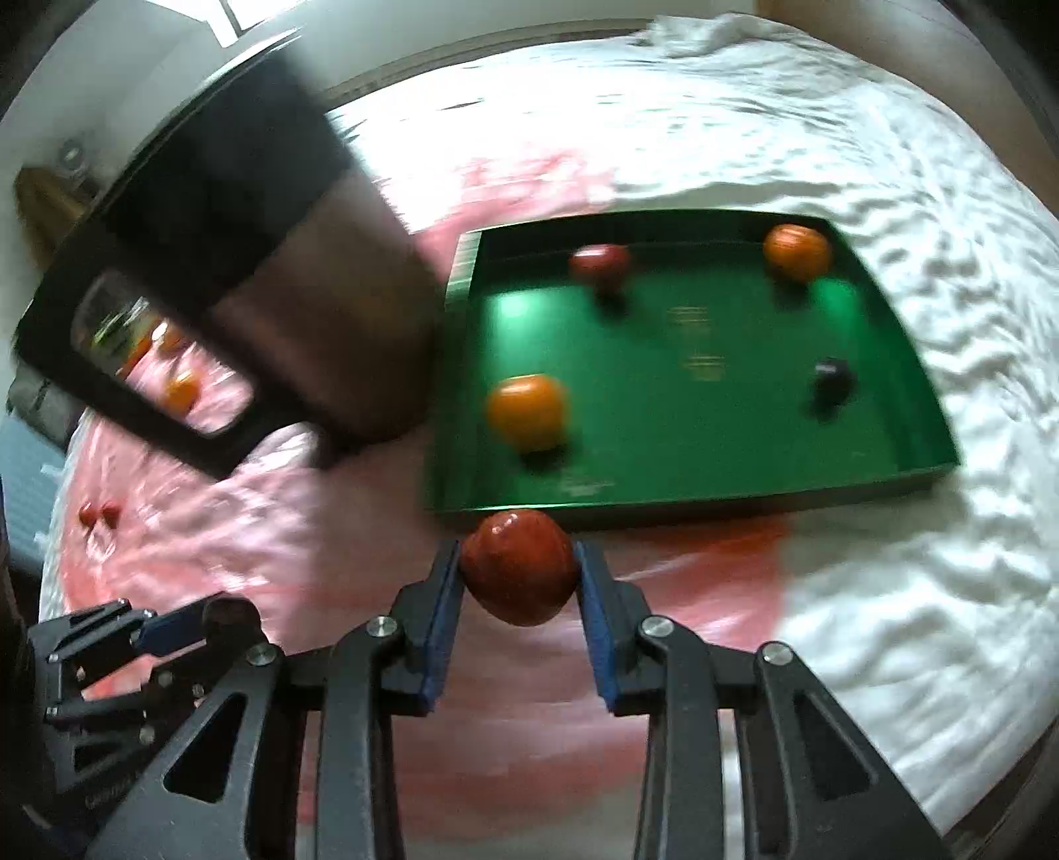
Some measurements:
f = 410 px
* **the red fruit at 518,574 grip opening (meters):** 0.034
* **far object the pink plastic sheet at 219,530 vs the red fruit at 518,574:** pink plastic sheet
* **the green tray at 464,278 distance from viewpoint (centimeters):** 25.6
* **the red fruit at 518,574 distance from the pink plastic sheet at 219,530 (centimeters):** 25.0
